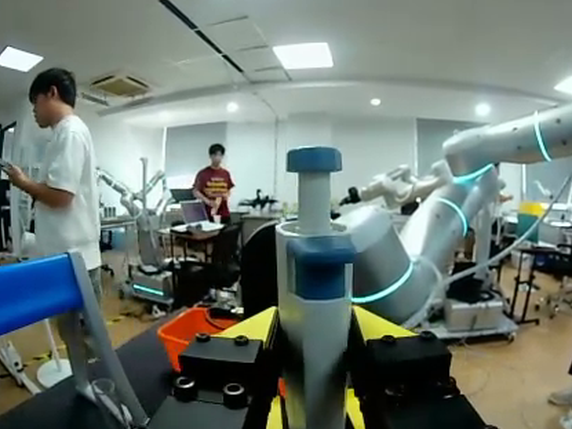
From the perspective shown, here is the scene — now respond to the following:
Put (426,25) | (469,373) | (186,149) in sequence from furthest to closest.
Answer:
(186,149) → (426,25) → (469,373)

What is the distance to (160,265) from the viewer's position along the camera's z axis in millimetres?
2797

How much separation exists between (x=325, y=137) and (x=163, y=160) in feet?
11.953

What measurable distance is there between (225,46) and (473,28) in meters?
2.500

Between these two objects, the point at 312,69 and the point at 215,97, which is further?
the point at 215,97

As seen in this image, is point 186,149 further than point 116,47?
Yes

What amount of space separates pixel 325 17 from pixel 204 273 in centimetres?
247.0

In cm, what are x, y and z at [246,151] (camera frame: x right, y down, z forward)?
(-79.3, -123.2, 561.5)

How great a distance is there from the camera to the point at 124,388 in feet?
1.045

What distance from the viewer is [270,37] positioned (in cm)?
255.2

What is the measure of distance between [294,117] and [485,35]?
380.6 cm

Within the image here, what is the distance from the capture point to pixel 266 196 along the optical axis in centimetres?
488.0

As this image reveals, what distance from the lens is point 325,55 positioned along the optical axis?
2.865 meters

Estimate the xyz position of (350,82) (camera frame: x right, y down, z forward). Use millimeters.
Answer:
(834, -1749, 3522)

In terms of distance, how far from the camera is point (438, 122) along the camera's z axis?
15.495 ft

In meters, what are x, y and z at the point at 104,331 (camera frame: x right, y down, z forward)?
(-0.252, 0.161, 0.321)

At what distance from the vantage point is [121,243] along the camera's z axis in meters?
4.079

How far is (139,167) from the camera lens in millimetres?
5652

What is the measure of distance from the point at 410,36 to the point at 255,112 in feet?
10.678

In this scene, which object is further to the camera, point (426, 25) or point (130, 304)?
point (130, 304)

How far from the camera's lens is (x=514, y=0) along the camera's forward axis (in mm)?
1257

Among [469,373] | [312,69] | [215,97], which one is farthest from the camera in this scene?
[215,97]

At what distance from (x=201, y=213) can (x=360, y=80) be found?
2592 mm
